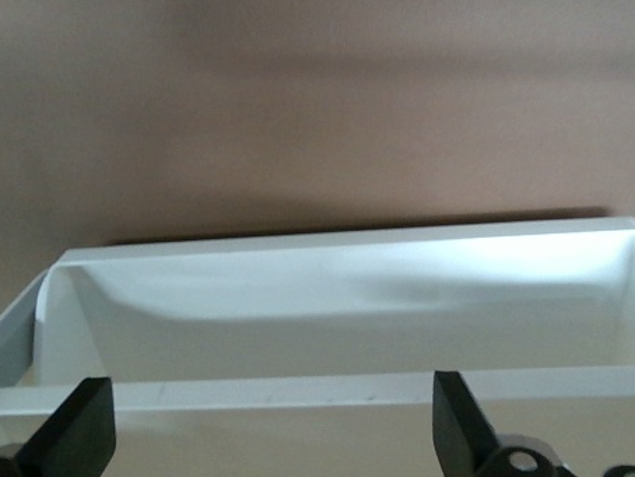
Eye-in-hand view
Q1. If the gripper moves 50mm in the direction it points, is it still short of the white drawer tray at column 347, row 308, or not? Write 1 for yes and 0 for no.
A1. 1

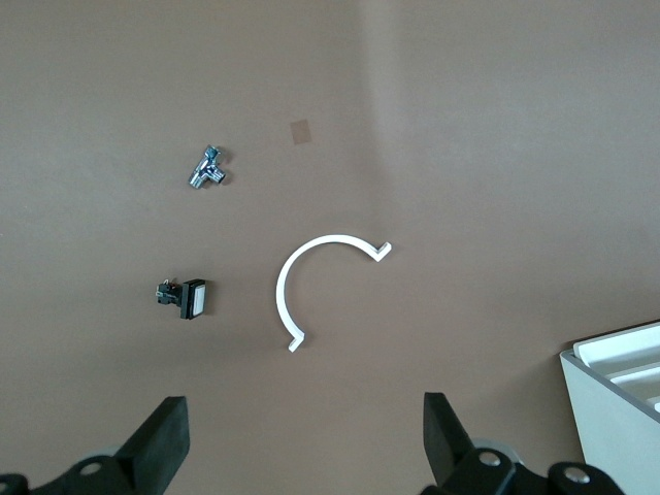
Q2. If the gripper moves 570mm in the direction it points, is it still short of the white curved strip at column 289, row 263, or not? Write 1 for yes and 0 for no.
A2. 0

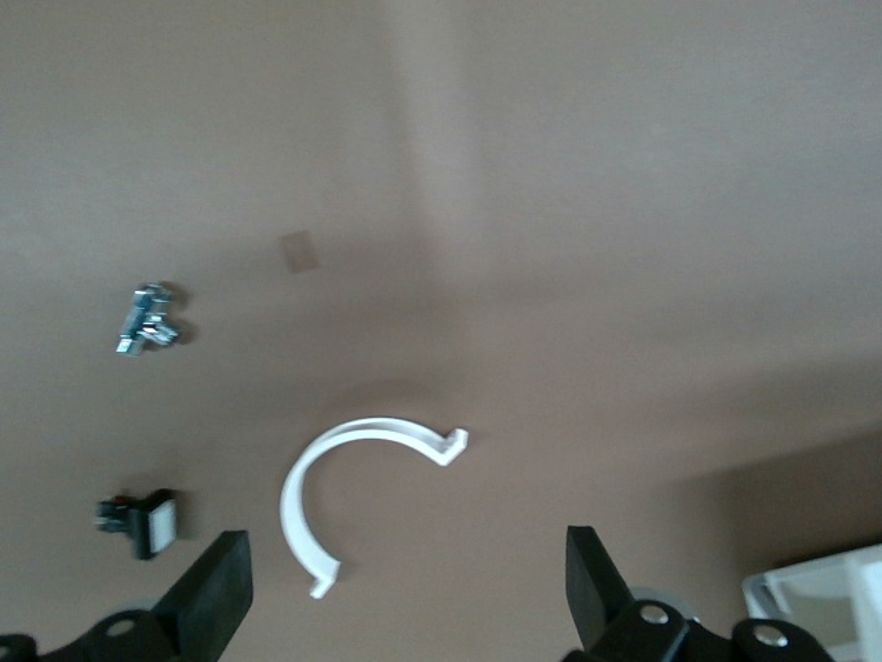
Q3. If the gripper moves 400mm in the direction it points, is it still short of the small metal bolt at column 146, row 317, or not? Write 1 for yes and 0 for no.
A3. 0

